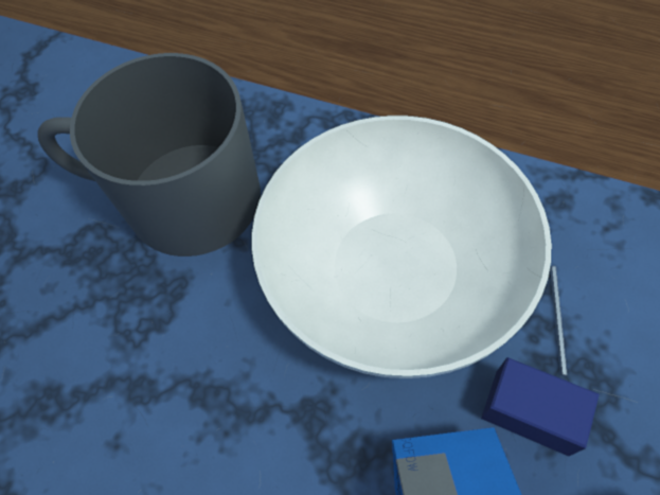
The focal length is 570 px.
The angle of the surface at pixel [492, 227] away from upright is 52°.
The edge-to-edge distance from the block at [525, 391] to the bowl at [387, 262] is 0.01 m.
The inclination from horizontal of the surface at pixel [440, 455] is 32°.
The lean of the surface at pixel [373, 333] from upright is 62°.
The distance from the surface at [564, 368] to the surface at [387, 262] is 0.12 m.
